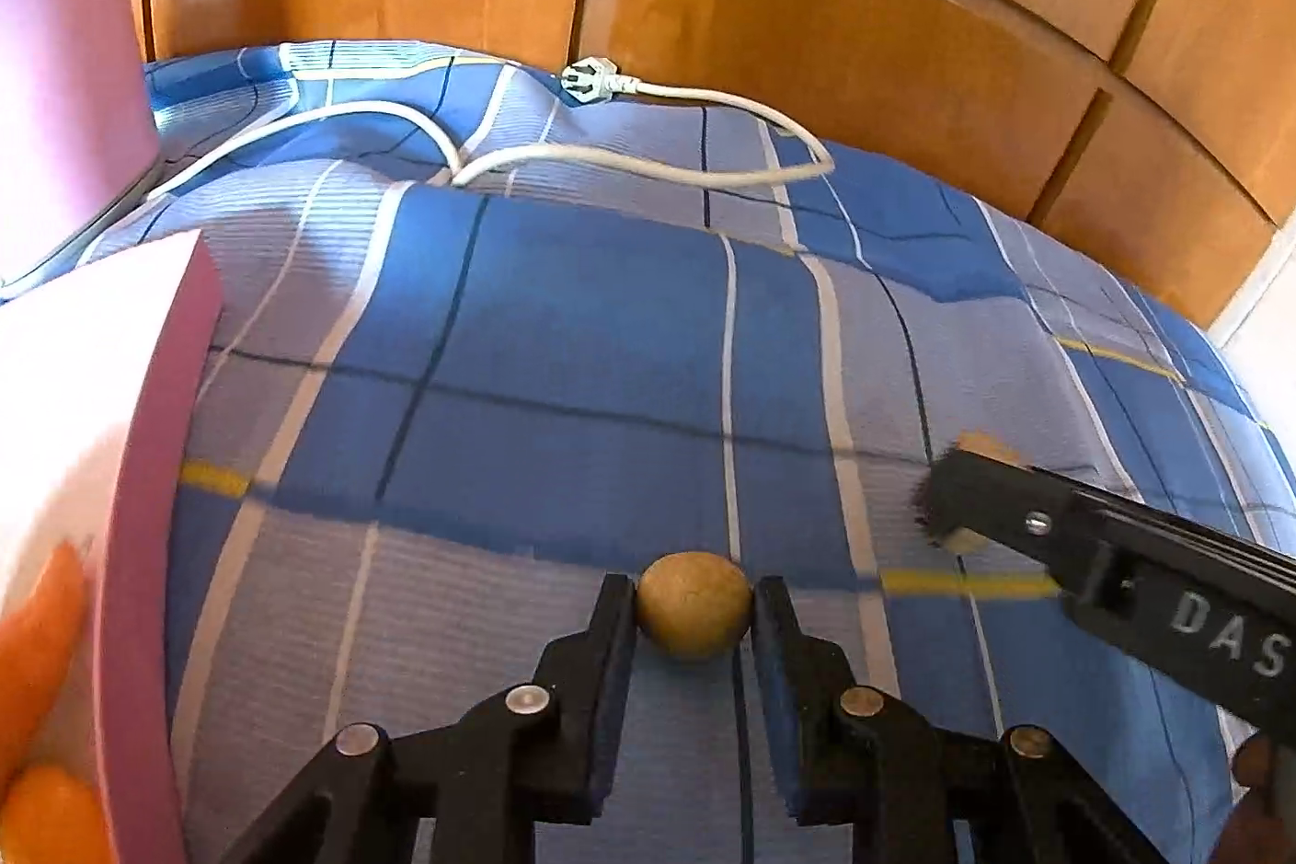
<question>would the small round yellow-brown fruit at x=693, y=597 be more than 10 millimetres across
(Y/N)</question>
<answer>Y</answer>
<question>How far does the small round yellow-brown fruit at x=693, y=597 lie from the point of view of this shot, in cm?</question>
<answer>10.8 centimetres</answer>
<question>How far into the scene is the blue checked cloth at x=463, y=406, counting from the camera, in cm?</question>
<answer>15.8 centimetres</answer>
